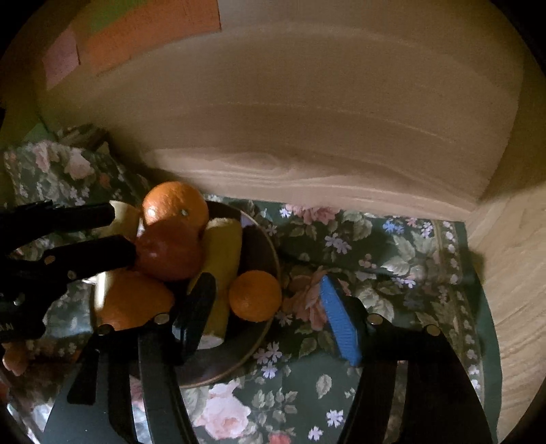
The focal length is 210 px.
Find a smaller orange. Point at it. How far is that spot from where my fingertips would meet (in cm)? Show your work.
Where the fingertips would meet: pixel (269, 284), depth ~ 12.9 cm
Smaller orange: pixel (255, 293), depth ~ 13.0 cm
Ahead = object depth - fingertip depth = 13.0 - 12.9 = 0.1 cm
Right of the fingertips ~ -0.9 cm
Down from the fingertips ~ 0.6 cm
Distance = sqrt(ahead**2 + right**2 + down**2) = sqrt(0.1**2 + (-0.9)**2 + 0.6**2) = 1.1 cm
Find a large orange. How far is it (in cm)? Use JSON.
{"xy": [169, 199], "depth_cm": 16.4}
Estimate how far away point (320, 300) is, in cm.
16.8
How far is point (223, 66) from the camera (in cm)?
15.0
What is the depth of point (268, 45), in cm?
12.9
